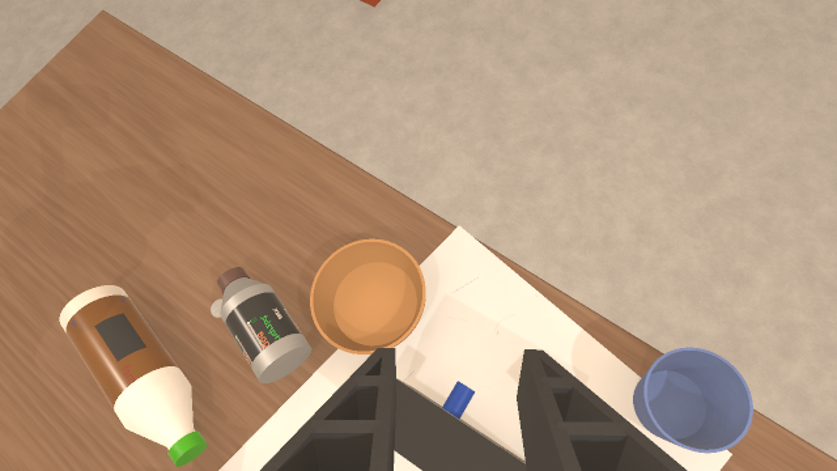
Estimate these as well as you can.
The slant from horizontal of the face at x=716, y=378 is 84 degrees.
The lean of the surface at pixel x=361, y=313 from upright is 90 degrees.
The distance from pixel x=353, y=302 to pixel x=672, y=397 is 30.6 cm.
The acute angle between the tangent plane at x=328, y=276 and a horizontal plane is 73 degrees.
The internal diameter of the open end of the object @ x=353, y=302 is 10.7 cm.
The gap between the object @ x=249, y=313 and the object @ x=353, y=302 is 1.7 cm.
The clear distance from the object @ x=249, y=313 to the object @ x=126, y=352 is 5.9 cm.
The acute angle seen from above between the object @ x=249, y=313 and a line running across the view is 53 degrees.
